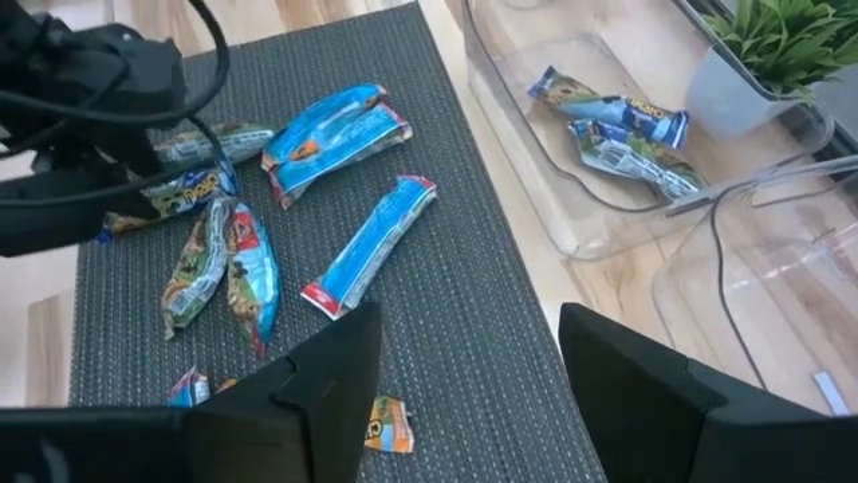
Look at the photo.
The TCP, moving up or down in the tool frame to center on the white pot near 728,106, needs to go four centimetres up.
The depth of the white pot near 728,106 is thirty-five centimetres.
To face the plant head-on, the hand should translate twenty-three centimetres to the right and eight centimetres up.
The white pot near 728,106 is positioned to the gripper's right.
Along where the gripper points, the separation between its tips and the plant is twenty-three centimetres.
